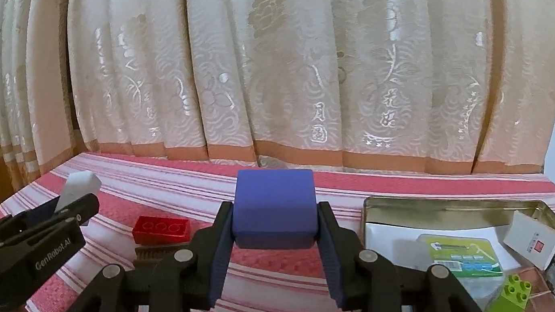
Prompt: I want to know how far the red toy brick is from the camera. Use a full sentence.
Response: Seen from the camera, the red toy brick lies at a depth of 24.0 centimeters.

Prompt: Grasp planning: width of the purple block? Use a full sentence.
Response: To fit around the purple block, the fingers should spread 3.8 centimeters.

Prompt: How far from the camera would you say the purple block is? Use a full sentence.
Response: The purple block sits 10.9 centimeters from the camera.

